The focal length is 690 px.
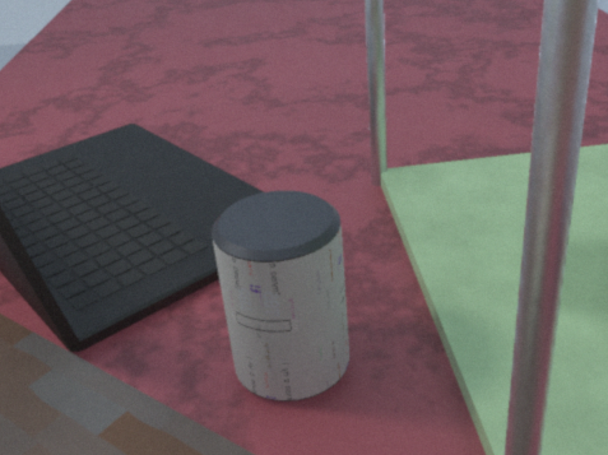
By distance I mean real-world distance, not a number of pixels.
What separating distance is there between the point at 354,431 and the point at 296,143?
40.3cm

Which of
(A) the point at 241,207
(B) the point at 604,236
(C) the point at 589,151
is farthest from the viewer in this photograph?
(C) the point at 589,151

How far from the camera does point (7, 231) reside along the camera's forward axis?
41.0 cm

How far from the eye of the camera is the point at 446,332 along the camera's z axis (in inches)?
17.44

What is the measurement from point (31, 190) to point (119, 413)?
12.56 inches

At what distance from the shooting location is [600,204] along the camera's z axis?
0.559 m

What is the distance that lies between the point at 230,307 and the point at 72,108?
0.586 metres

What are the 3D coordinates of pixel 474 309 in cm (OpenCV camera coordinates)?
(11.4, 5.4, 46.0)

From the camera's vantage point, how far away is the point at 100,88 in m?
0.948

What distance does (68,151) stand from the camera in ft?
2.433

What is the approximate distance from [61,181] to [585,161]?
0.500m

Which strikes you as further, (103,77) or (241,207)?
(103,77)

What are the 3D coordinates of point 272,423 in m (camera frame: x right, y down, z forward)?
(-0.019, 0.115, 0.409)

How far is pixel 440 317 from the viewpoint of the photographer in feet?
1.493

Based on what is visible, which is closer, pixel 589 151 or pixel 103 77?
pixel 589 151

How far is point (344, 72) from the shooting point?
3.045 ft

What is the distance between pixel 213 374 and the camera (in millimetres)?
449
